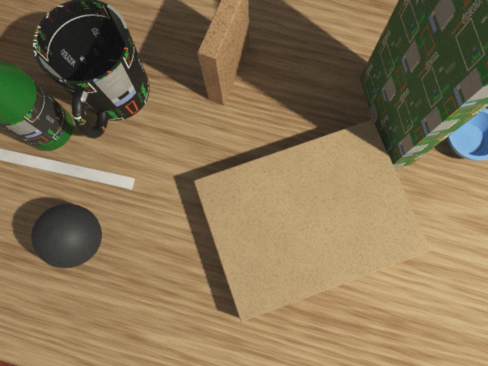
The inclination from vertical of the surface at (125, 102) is 3 deg.
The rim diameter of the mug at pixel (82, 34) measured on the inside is 0.07 metres.
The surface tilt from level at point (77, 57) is 87 deg.
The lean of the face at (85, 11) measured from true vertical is 3 deg.
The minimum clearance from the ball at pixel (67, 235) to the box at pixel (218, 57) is 0.16 metres.
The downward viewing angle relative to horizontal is 76 deg.
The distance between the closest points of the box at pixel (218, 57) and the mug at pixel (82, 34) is 0.06 metres.
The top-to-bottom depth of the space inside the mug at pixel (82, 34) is 0.08 metres.
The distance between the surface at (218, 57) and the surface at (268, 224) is 0.15 metres.
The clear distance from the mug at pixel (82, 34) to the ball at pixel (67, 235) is 0.06 metres.
